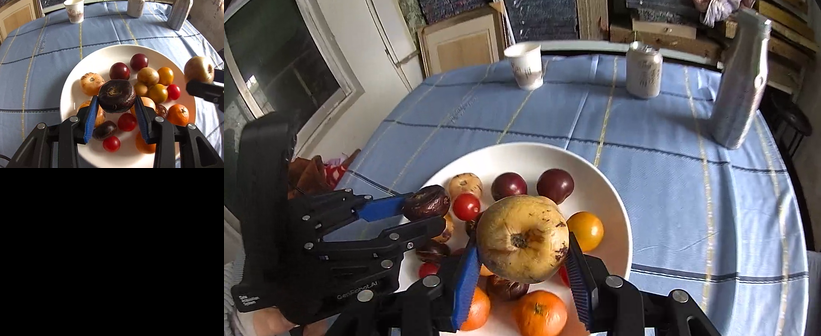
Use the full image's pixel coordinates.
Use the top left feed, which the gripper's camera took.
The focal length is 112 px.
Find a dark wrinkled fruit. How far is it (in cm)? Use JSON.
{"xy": [116, 96], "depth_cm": 10.7}
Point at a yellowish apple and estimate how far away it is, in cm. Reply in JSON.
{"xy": [199, 69], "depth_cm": 9.4}
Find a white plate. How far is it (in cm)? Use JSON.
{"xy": [74, 78], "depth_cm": 19.5}
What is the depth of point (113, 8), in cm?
42.8
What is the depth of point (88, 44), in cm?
29.6
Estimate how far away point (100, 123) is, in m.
0.147
